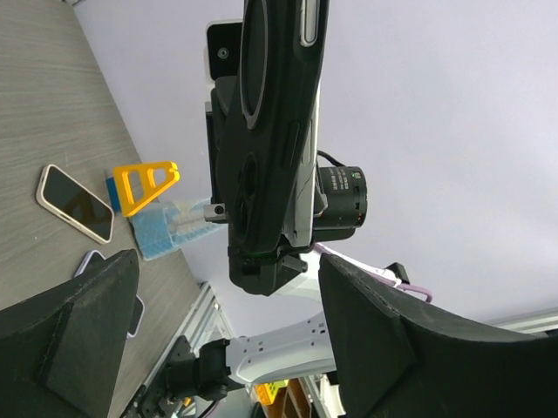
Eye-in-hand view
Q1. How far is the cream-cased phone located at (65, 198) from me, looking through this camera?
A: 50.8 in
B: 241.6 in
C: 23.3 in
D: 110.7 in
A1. C

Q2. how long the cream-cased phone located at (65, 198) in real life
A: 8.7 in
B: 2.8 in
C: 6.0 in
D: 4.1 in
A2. C

